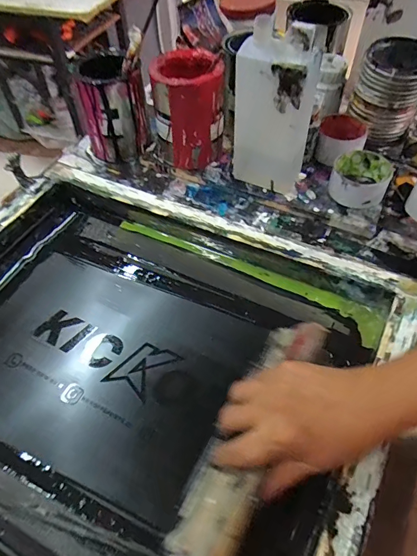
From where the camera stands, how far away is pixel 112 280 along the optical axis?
53.1 cm

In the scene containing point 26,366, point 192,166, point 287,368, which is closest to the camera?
point 287,368

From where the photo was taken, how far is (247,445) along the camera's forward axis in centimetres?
31.6

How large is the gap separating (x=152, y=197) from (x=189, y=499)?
0.387m

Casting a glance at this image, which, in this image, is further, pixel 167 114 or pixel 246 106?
pixel 167 114

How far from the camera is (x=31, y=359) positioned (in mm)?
462

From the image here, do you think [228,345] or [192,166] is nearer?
[228,345]

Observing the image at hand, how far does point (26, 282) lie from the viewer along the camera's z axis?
1.744 feet

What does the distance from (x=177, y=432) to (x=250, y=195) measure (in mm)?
370

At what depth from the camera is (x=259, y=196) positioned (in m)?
0.617

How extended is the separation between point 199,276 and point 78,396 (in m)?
0.211

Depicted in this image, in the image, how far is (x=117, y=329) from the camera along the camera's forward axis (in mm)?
484

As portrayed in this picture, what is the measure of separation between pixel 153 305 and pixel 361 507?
30.8 centimetres

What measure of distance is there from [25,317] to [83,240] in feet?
0.460

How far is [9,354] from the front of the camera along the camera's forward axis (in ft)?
1.529

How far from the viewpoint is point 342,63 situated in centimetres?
65.0

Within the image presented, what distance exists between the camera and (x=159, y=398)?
1.421ft

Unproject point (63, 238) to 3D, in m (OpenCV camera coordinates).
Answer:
(-0.213, -0.058, 0.577)

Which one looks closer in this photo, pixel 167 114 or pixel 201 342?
pixel 201 342

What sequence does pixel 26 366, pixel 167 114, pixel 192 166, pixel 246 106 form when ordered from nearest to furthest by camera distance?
pixel 26 366
pixel 246 106
pixel 167 114
pixel 192 166

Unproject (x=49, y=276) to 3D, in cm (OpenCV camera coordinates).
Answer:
(-21.6, -0.3, 53.7)

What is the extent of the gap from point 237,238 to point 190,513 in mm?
314

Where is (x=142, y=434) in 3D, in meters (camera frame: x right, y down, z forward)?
(-0.069, 0.164, 0.412)
